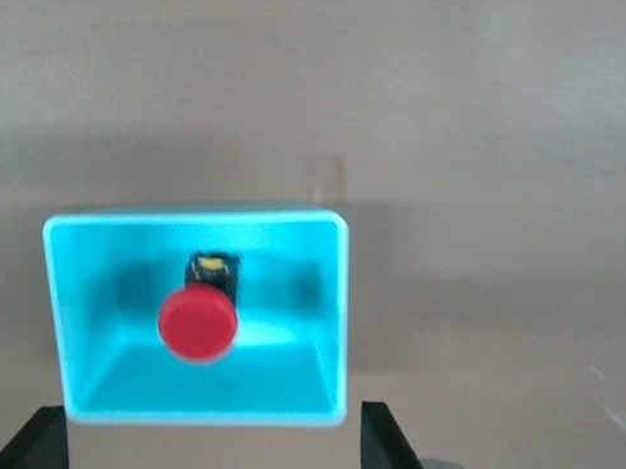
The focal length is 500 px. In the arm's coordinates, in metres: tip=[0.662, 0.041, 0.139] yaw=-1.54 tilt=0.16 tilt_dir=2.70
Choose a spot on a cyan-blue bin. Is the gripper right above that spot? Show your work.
Cyan-blue bin: pixel (64, 298)
Where the gripper would land: (237, 324)
Gap right in the image ≈ -0.087 m
Gap up in the image ≈ 0.010 m
Image right, in the arm's axes = (cos(yaw), sin(yaw)) = (cos(-1.54), sin(-1.54)) = (0.031, -1.000)
Image up, in the arm's axes = (-sin(yaw), cos(yaw)) = (1.000, 0.031)
Move = gap right * image right + gap up * image up = -0.087 * (0.031, -1.000) + 0.010 * (1.000, 0.031) = (0.007, 0.087) m
Goal = tip + move = (0.662, 0.041) + (0.007, 0.087) = (0.669, 0.128) m
Length of the move = sqrt(0.007^2 + 0.087^2) = 0.087 m
Lined up (within 0.02 m)? 0.087 >= 0.02, so no
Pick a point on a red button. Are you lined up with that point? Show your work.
Red button: pixel (197, 324)
Where the gripper would land: (237, 324)
Gap right in the image ≈ -0.018 m
Gap up in the image ≈ 0.002 m
Image right, in the arm's axes = (cos(yaw), sin(yaw)) = (cos(-1.54), sin(-1.54)) = (0.031, -1.000)
Image up, in the arm's axes = (-sin(yaw), cos(yaw)) = (1.000, 0.031)
Move = gap right * image right + gap up * image up = -0.018 * (0.031, -1.000) + 0.002 * (1.000, 0.031) = (0.001, 0.018) m
Goal = tip + move = (0.662, 0.041) + (0.001, 0.018) = (0.663, 0.059) m
Length of the move = sqrt(0.001^2 + 0.018^2) = 0.018 m
Lined up (within 0.02 m)? 0.018 < 0.02, so yes
